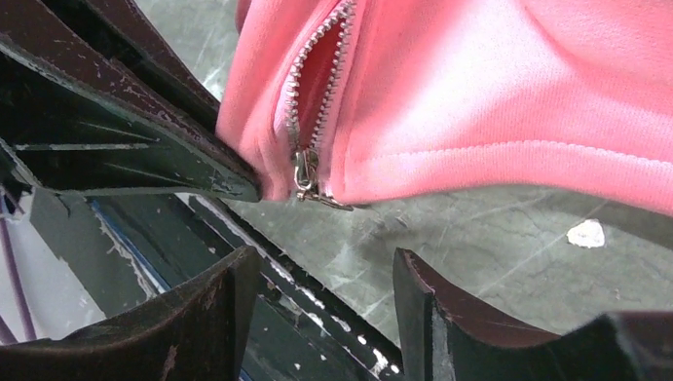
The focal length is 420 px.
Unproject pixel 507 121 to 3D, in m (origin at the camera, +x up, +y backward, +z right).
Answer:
(0.020, -0.121, 0.049)

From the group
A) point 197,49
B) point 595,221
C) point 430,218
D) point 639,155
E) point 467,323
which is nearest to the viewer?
point 467,323

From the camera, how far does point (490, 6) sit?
0.119 metres

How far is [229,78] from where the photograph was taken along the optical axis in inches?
5.27

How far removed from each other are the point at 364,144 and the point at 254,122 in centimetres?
3.6

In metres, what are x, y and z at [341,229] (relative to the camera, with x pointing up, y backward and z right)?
(-0.017, -0.181, 0.002)

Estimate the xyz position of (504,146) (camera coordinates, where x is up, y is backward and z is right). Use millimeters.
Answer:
(13, -124, 49)

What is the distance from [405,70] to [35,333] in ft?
1.241

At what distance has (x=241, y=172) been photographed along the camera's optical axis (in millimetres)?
146

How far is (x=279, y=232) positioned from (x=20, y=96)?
11.1 centimetres

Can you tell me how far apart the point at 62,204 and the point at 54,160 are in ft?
0.675

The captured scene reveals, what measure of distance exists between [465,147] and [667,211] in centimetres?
5.4

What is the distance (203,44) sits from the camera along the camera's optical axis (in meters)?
0.240

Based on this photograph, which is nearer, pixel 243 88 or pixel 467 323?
pixel 467 323

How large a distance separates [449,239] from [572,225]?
41mm

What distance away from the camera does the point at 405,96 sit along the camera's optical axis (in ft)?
0.435

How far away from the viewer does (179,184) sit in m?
0.157

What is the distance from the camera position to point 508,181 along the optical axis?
0.128 m

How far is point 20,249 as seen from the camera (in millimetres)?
372

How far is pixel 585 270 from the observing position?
0.420 ft

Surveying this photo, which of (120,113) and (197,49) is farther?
(197,49)

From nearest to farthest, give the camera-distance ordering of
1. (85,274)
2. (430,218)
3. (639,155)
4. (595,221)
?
1. (639,155)
2. (595,221)
3. (430,218)
4. (85,274)

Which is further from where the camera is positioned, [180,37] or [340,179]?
[180,37]
